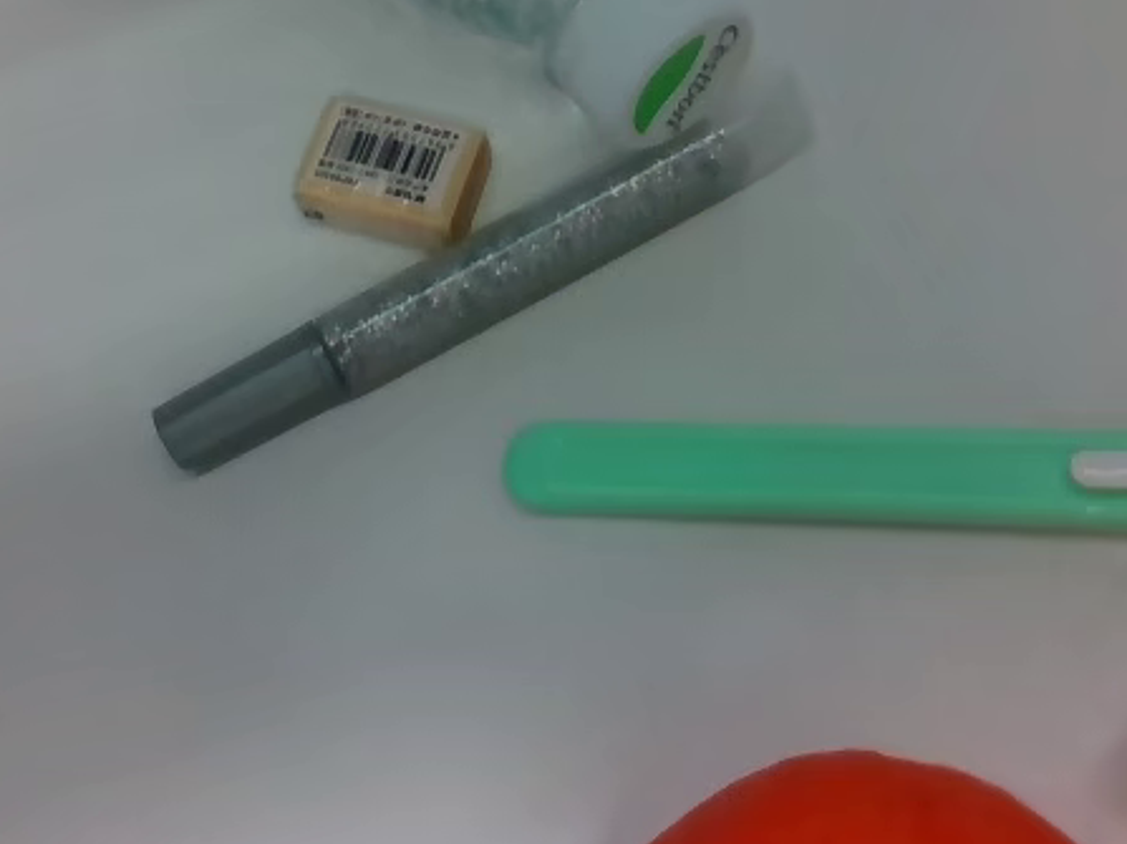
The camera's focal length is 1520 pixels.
Q: Judging by the image, how wide do you think the eraser is?
A: 2.4 cm.
Q: Estimate the grey glitter glue stick's real width, not how big it looks in the image.
A: 1.5 cm.
Q: How long is the grey glitter glue stick?
A: 13.0 cm.
Q: Tell me how long the eraser is, end to end.
A: 3.3 cm.
